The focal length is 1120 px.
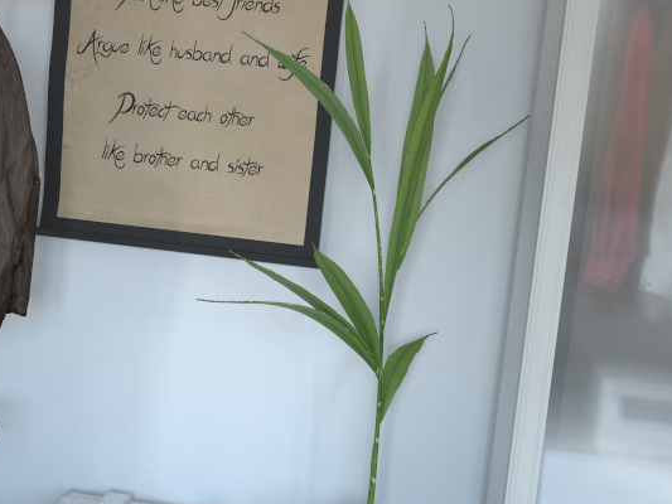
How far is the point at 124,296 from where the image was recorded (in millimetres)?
3003

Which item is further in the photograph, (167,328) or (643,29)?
(643,29)

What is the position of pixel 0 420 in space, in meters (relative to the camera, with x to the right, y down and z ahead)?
(-0.93, 0.47, 3.09)

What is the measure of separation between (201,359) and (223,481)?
34cm

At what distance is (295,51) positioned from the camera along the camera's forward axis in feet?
9.30

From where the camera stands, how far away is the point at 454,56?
2.83 m

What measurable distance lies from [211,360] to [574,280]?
2368mm

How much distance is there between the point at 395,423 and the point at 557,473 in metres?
1.60

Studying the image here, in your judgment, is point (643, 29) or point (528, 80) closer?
point (528, 80)

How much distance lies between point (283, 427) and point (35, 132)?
1034mm

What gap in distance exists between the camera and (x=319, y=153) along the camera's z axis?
2867mm

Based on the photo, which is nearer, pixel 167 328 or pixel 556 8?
pixel 556 8

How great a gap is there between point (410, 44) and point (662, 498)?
6.98 feet

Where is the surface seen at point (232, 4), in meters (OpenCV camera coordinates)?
(-0.26, -0.64, 2.84)

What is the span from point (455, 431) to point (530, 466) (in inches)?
30.4

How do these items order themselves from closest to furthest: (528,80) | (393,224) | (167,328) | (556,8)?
(556,8), (393,224), (528,80), (167,328)

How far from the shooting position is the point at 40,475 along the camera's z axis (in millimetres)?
3095

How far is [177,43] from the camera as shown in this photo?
2.86m

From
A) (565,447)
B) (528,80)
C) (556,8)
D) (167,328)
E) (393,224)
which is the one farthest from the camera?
(565,447)

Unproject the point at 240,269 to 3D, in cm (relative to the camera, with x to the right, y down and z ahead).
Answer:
(-25, 4, 296)

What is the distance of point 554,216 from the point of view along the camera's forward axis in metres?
2.12

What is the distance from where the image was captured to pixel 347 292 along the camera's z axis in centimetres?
238

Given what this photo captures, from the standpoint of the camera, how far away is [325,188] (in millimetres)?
2909
